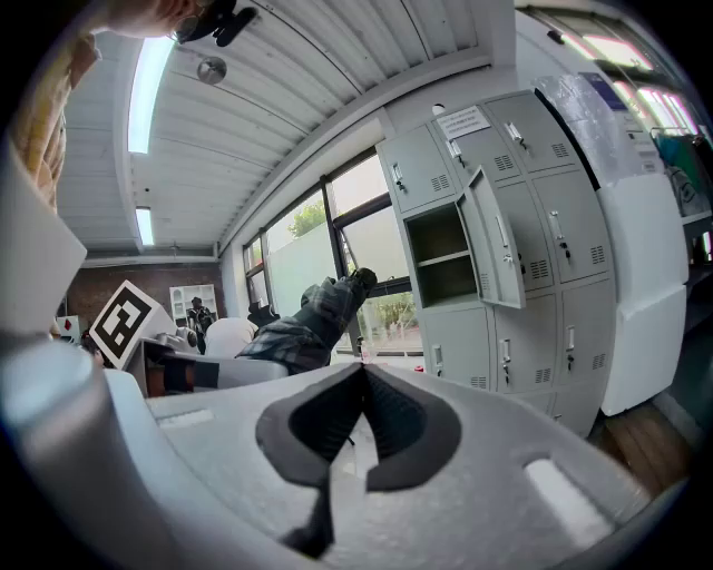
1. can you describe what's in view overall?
it's a fisheye view of a room with a ridged white ceiling, strip lights and big windows. a bank of grey lockers stands on the right with one door hanging open, and a gripper with dark jaws fills the foreground. on the left there's a person's sleeved arm and a black and white square marker.
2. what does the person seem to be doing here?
they seem to be using hand-held grippers near the lockers, maybe to open or close a locker door, though it's not certain.
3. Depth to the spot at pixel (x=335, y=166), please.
I'd estimate 1.85 meters.
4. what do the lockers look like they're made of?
painted metal
